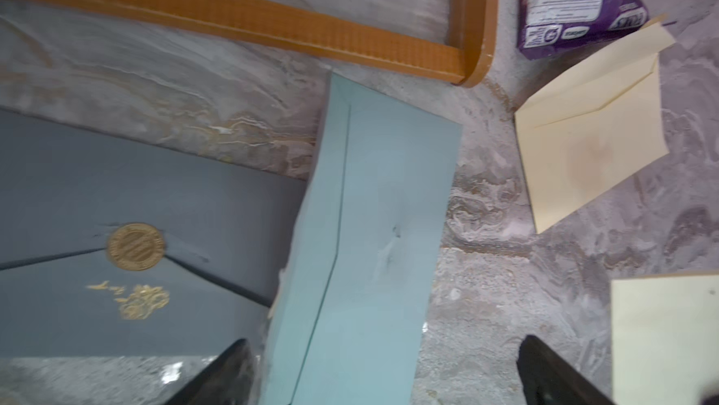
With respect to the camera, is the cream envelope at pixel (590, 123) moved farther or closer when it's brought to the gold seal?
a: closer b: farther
a: closer
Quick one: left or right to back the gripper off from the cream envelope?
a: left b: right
a: left
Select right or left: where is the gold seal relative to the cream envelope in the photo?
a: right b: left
b: left
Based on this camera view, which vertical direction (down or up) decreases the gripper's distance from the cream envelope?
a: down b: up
b: up
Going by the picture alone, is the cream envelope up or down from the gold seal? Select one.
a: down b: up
b: up
